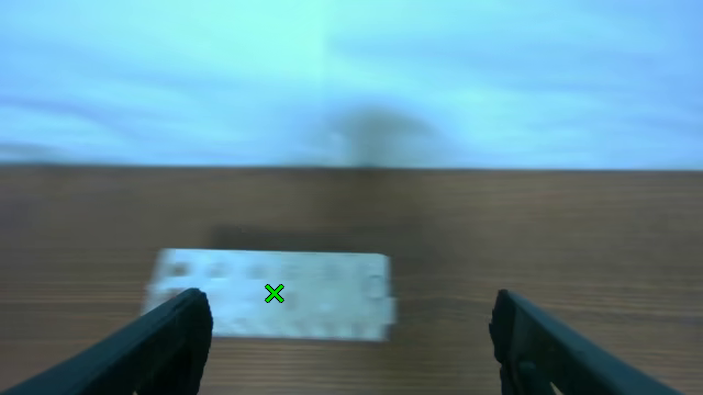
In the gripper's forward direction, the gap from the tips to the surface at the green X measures 12cm.
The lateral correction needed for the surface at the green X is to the left.
